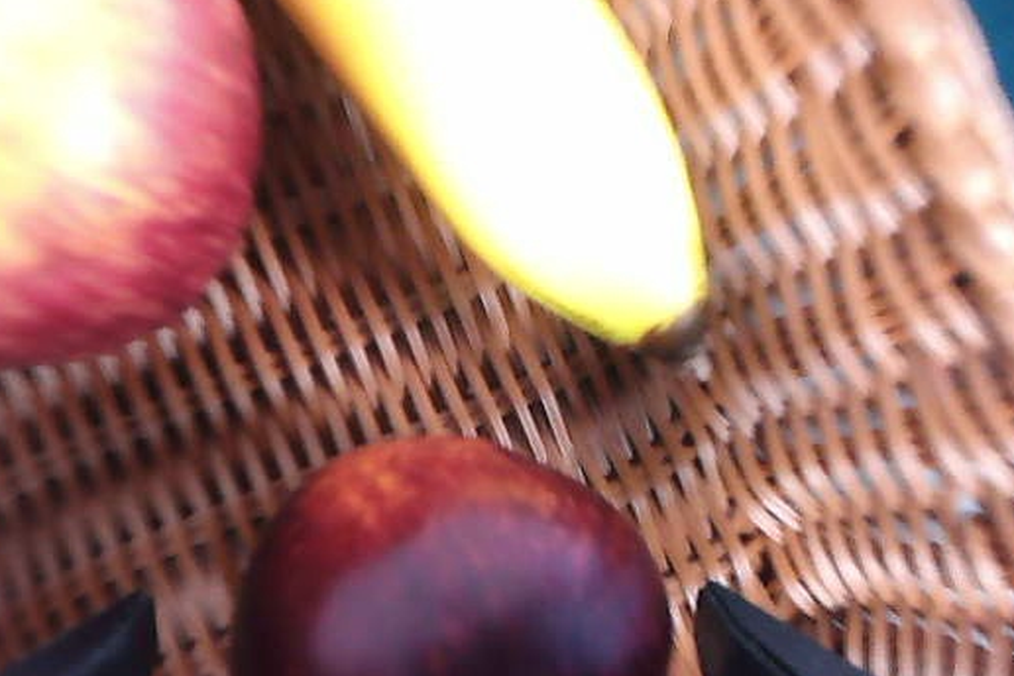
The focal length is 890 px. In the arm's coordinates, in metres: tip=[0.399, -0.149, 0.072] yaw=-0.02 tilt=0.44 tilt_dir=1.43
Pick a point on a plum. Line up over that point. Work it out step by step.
Plum: at (454, 653)
Where the gripper would land: (436, 612)
Offset right in the picture ≈ 0.000 m
Offset up in the picture ≈ -0.002 m
Picture right, in the arm's axes = (cos(yaw), sin(yaw)) = (cos(-0.02), sin(-0.02)) = (1.000, -0.020)
Picture up, in the arm's axes = (-sin(yaw), cos(yaw)) = (0.020, 1.000)
Move = offset right * picture right + offset up * picture up = 0.000 * (1.000, -0.020) + (-0.002) * (0.020, 1.000) = (0.000, -0.002) m
New position = tip + move = (0.399, -0.149) + (0.000, -0.002) = (0.399, -0.151) m
Distance to move = sqrt(0.000^2 + (-0.002)^2) = 0.002 m
Already lined up (within 0.02 m)? 0.002 < 0.02, so yes
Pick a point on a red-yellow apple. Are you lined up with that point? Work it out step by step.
Red-yellow apple: at (2, 144)
Where the gripper would land: (436, 612)
Offset right in the picture ≈ -0.046 m
Offset up in the picture ≈ 0.053 m
Picture right, in the arm's axes = (cos(yaw), sin(yaw)) = (cos(-0.02), sin(-0.02)) = (1.000, -0.020)
Picture up, in the arm's axes = (-sin(yaw), cos(yaw)) = (0.020, 1.000)
Move = offset right * picture right + offset up * picture up = -0.046 * (1.000, -0.020) + 0.053 * (0.020, 1.000) = (-0.045, 0.054) m
New position = tip + move = (0.399, -0.149) + (-0.045, 0.054) = (0.354, -0.095) m
Distance to move = sqrt((-0.045)^2 + 0.054^2) = 0.070 m
Lined up (within 0.02 m)? 0.070 >= 0.02, so no
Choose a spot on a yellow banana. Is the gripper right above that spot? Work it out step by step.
Yellow banana: at (496, 122)
Where the gripper would land: (436, 612)
Offset right in the picture ≈ 0.008 m
Offset up in the picture ≈ 0.066 m
Picture right, in the arm's axes = (cos(yaw), sin(yaw)) = (cos(-0.02), sin(-0.02)) = (1.000, -0.020)
Picture up, in the arm's axes = (-sin(yaw), cos(yaw)) = (0.020, 1.000)
Move = offset right * picture right + offset up * picture up = 0.008 * (1.000, -0.020) + 0.066 * (0.020, 1.000) = (0.009, 0.066) m
New position = tip + move = (0.399, -0.149) + (0.009, 0.066) = (0.408, -0.083) m
Distance to move = sqrt(0.009^2 + 0.066^2) = 0.067 m
Lined up (within 0.02 m)? 0.067 >= 0.02, so no
